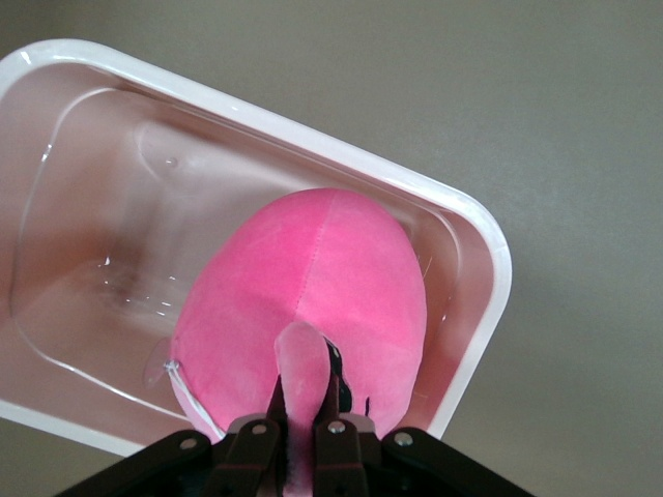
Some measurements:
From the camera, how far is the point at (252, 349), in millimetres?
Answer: 175 millimetres.
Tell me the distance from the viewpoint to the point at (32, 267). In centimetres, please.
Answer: 30 centimetres.
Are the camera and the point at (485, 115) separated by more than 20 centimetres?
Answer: Yes.
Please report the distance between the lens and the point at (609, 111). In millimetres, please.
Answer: 375 millimetres.
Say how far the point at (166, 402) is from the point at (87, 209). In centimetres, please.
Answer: 17 centimetres.
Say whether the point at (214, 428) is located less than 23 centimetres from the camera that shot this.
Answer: Yes.
